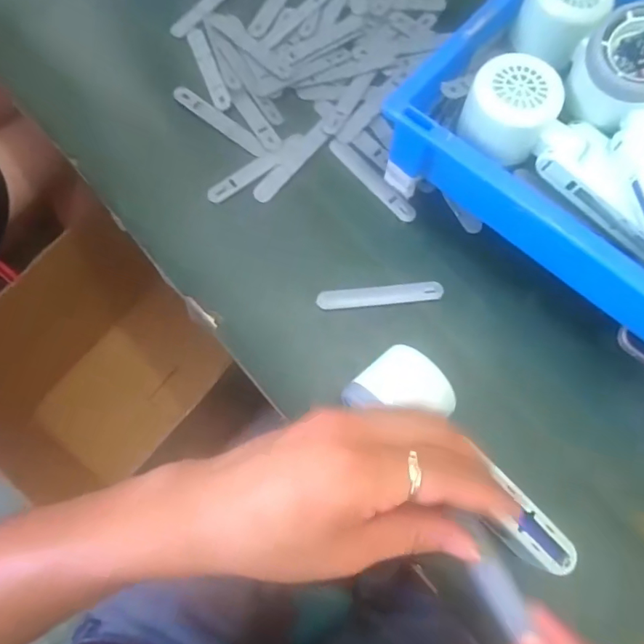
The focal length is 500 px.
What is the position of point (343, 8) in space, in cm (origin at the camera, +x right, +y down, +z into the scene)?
(1.9, -28.1, 44.9)

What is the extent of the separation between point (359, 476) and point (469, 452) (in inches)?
2.22

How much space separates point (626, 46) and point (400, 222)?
176 mm

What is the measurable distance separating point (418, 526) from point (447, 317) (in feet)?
0.615

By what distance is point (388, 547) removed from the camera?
0.753 ft

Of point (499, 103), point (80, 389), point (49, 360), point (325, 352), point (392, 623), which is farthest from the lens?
point (80, 389)

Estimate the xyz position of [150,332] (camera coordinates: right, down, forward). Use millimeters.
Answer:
(-293, 18, 855)

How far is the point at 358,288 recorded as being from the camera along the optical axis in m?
0.380

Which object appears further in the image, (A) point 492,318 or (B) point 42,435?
(B) point 42,435

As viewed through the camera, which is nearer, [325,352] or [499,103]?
[499,103]

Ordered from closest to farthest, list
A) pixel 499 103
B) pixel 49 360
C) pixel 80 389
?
pixel 499 103
pixel 49 360
pixel 80 389

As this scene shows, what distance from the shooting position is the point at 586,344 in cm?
37.4

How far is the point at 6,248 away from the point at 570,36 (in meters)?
0.673

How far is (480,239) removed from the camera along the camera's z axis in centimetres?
39.2

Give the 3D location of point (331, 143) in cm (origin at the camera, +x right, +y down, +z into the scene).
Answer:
(0.7, -14.7, 41.2)

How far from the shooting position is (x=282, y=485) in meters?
0.213

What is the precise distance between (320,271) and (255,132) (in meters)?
0.132

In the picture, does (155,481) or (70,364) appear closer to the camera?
(155,481)

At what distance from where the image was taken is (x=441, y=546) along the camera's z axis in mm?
230

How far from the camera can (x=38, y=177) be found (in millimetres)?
651

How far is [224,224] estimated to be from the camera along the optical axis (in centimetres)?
39.3

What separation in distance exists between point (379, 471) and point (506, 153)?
24.1 centimetres

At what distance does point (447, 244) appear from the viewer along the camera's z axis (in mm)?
393
